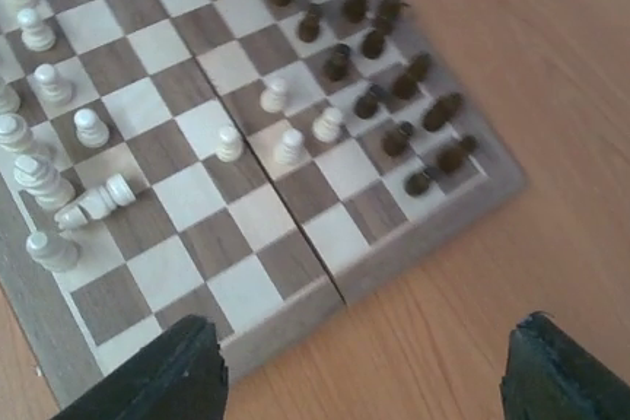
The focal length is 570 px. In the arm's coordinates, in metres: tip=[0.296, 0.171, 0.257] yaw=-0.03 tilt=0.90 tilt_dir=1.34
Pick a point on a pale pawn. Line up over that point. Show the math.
Pale pawn: pixel (2, 99)
Spot straight below the gripper: (256, 380)
Error right in the picture: about -0.150 m
Error up in the picture: about 0.136 m
Picture right, in the arm's axes = (cos(yaw), sin(yaw)) = (cos(-0.03), sin(-0.03)) = (1.000, -0.030)
Picture up, in the arm's axes = (-sin(yaw), cos(yaw)) = (0.030, 1.000)
Move = error right * picture right + error up * picture up = -0.150 * (1.000, -0.030) + 0.136 * (0.030, 1.000) = (-0.146, 0.141) m
Target = tip + move = (0.296, 0.171) + (-0.146, 0.141) = (0.150, 0.312) m
Distance to move = sqrt((-0.146)^2 + 0.141^2) = 0.203 m
Lined up to begin with (within 0.02 m)? 0.203 >= 0.02, so no
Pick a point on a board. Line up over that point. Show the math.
Board: pixel (174, 40)
Spot straight below the gripper: (256, 380)
Error right in the picture: about -0.069 m
Error up in the picture: about 0.190 m
Picture right, in the arm's axes = (cos(yaw), sin(yaw)) = (cos(-0.03), sin(-0.03)) = (1.000, -0.030)
Picture up, in the arm's axes = (-sin(yaw), cos(yaw)) = (0.030, 1.000)
Move = error right * picture right + error up * picture up = -0.069 * (1.000, -0.030) + 0.190 * (0.030, 1.000) = (-0.063, 0.192) m
Target = tip + move = (0.296, 0.171) + (-0.063, 0.192) = (0.233, 0.363) m
Distance to move = sqrt((-0.063)^2 + 0.192^2) = 0.202 m
Lined up to begin with (within 0.02 m)? 0.202 >= 0.02, so no
